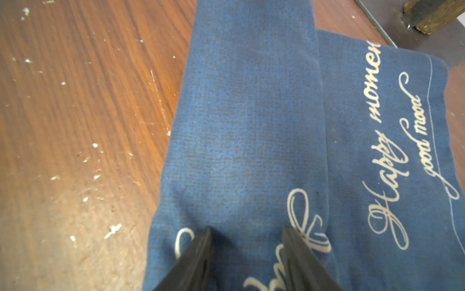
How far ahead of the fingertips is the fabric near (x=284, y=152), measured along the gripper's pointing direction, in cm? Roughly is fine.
That'd be 3 cm.

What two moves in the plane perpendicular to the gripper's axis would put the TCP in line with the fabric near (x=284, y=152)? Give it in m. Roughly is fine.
Shift 0.03 m right and 0.04 m up.

